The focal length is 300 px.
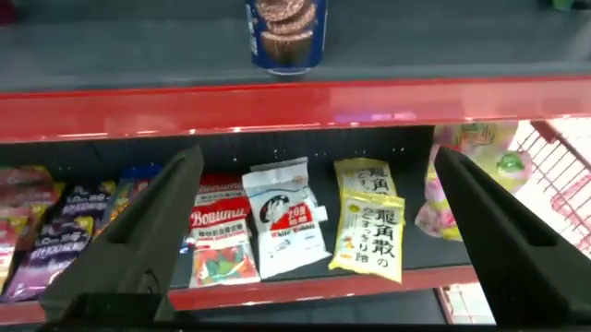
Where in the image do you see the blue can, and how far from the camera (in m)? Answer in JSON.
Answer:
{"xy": [287, 37], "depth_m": 0.236}

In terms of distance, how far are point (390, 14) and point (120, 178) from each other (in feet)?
2.199

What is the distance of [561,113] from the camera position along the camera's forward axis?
28.5cm

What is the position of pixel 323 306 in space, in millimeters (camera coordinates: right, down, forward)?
(86, 415, 899)

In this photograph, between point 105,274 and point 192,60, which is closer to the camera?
point 105,274

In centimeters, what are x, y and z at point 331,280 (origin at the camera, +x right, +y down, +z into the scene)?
(6.9, 21.1, 56.1)

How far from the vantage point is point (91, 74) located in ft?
0.846

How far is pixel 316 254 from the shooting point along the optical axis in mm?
579

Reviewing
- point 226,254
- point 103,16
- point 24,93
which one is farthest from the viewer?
point 226,254

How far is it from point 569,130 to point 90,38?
2.435 feet

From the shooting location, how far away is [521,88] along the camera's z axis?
27.3 cm

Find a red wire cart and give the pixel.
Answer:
[554,175]

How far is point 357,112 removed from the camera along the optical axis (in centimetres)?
26.7

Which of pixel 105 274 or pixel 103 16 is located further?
pixel 103 16

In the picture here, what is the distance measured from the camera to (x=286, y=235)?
0.587m

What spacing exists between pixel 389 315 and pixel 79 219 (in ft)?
2.732

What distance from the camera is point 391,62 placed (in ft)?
0.890

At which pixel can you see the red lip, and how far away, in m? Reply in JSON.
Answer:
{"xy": [295, 110], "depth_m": 0.261}

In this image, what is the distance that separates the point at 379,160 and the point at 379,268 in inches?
11.59

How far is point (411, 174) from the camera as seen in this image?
0.729 meters
